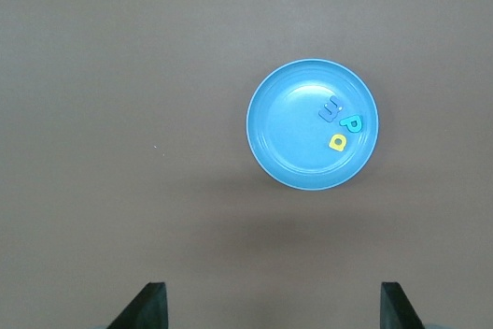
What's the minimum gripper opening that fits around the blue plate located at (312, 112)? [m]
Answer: Around 0.197 meters, I'd say.
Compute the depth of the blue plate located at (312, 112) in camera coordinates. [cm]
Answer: 55.6 centimeters.
